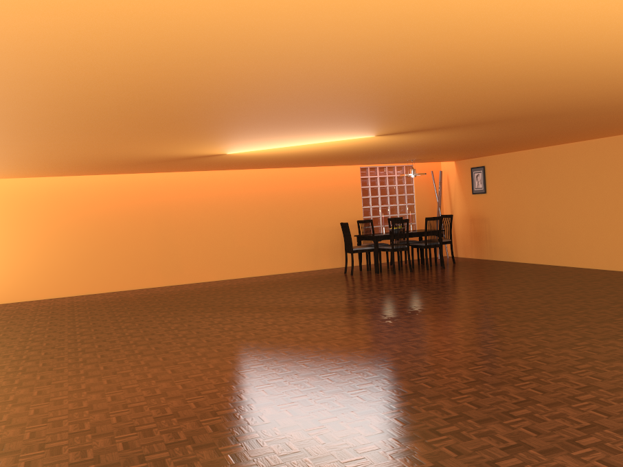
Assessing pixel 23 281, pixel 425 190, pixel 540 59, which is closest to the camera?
pixel 540 59

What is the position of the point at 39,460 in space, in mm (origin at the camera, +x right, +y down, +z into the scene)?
(-1235, 1031, 2788)

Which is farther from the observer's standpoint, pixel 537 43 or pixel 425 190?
pixel 425 190

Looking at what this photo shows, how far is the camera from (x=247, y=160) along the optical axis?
7.74 metres

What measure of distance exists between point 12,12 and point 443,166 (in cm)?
989

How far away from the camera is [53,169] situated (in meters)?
7.34

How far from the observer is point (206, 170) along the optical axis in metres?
9.11

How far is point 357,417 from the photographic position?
121 inches

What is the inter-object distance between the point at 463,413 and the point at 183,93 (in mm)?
2181

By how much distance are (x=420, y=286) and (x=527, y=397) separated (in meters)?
4.41

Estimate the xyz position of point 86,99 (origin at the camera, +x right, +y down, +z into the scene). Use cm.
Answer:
(-119, -71, 323)

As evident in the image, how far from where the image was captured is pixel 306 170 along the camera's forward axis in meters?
10.2

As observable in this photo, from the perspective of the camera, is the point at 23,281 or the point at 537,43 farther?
the point at 23,281

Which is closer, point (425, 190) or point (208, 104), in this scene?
point (208, 104)

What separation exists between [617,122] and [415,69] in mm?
3986

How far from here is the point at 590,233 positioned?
8.11 meters

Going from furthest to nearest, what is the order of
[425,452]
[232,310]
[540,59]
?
[232,310], [540,59], [425,452]

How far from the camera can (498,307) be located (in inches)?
228

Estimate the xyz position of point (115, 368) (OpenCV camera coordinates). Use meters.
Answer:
(-1.42, 0.97, 4.42)

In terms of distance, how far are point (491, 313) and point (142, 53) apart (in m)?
4.13

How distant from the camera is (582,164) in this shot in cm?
814

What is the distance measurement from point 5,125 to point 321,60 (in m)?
2.33

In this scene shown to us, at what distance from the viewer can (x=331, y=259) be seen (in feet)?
34.2
